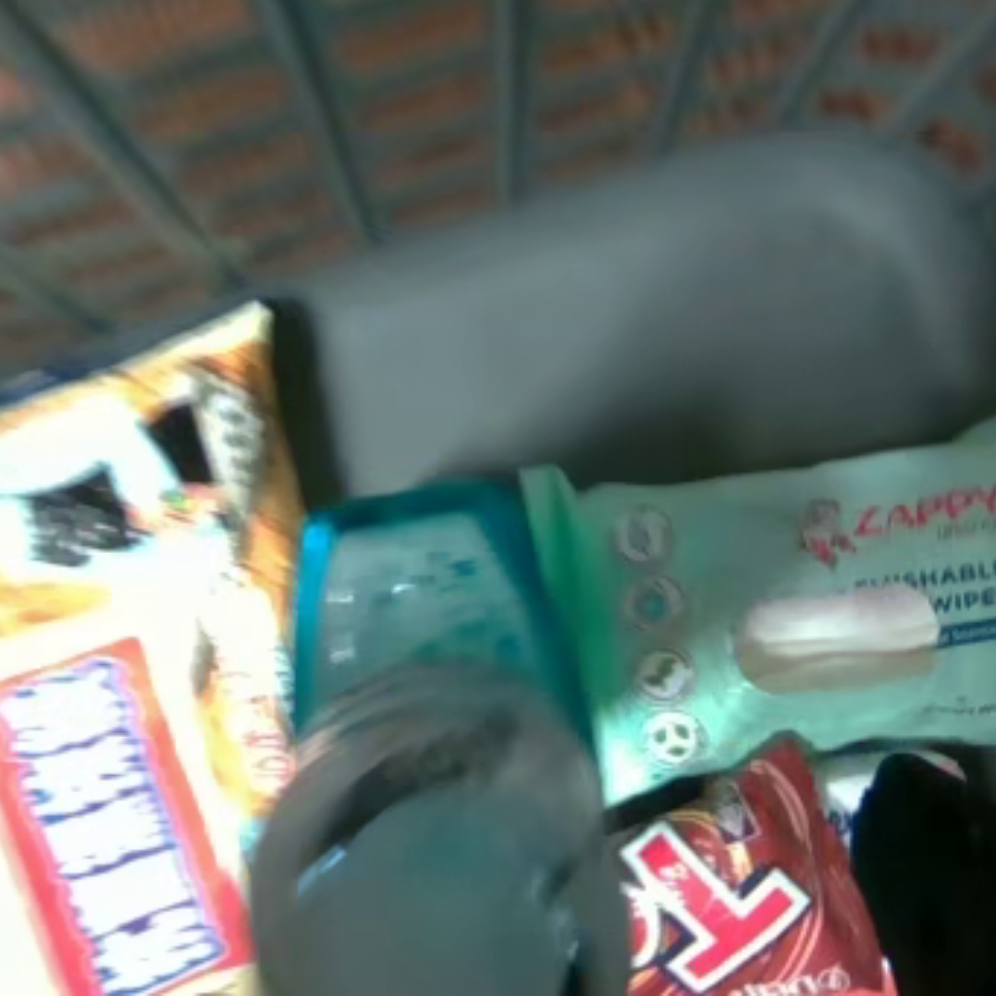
Input: If the red-and-white packet seen at (x=752, y=924) stays put and the pale green packet seen at (x=933, y=518) is nudged so they separate, which way is the pale green packet seen at (x=933, y=518) nudged, left or right, as the camera sees it?
Output: right
Input: Which direction, right or left, must x grow across the image so that the red-and-white packet seen at (x=752, y=924) gets a smaller x than the pale green packet seen at (x=933, y=518)?
Output: right
Input: Trimming the image from the bottom edge upward, which of the pale green packet seen at (x=933, y=518) or the red-and-white packet seen at (x=752, y=924) stays visible longer?
Output: the pale green packet
